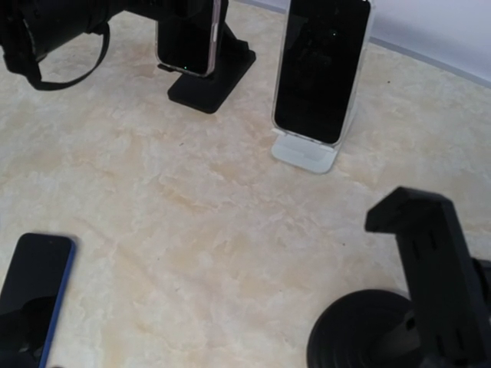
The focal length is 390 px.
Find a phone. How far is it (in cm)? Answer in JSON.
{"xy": [326, 32], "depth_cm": 31.8}
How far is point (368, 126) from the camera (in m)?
0.428
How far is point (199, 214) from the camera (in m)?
0.391
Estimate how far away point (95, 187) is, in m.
0.420
